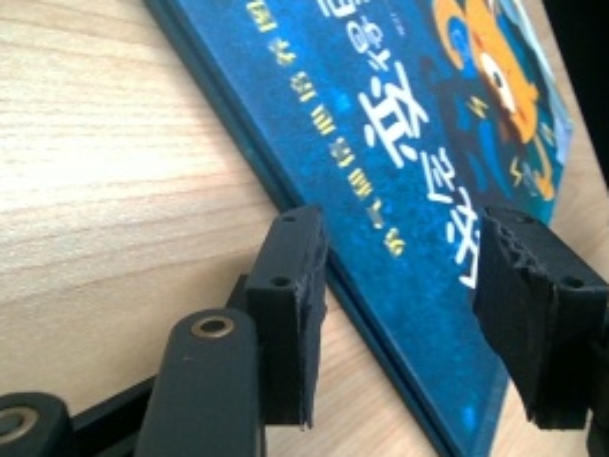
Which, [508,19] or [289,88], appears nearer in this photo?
[289,88]

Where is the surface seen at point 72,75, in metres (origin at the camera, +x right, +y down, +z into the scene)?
(-0.041, -0.027, 0.094)

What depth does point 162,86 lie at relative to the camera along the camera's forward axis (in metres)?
0.107

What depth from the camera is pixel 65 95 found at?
92 millimetres

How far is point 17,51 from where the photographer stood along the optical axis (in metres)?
0.088

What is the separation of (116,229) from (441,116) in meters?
0.134

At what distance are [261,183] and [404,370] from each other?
0.063 m

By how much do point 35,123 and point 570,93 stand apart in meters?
0.431

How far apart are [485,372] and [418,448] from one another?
42mm

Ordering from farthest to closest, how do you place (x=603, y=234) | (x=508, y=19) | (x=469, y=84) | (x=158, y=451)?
(x=603, y=234) > (x=508, y=19) > (x=469, y=84) > (x=158, y=451)

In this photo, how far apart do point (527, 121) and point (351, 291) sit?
7.43 inches

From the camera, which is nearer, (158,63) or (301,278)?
(301,278)

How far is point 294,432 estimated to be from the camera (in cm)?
10.6

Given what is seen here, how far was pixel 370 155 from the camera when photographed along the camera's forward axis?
0.142 meters

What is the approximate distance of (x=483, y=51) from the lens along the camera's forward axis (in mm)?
240

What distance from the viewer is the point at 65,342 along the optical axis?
80mm

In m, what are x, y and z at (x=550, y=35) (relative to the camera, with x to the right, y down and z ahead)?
(0.206, -0.162, 0.404)

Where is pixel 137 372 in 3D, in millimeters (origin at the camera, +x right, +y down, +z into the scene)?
(-28, 24, 87)

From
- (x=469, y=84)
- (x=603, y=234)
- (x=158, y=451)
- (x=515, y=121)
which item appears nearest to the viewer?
(x=158, y=451)

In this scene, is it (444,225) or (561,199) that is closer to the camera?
(444,225)

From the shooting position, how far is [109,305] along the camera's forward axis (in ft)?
0.284

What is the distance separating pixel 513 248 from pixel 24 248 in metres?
0.080

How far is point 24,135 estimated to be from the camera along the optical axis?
0.085 meters
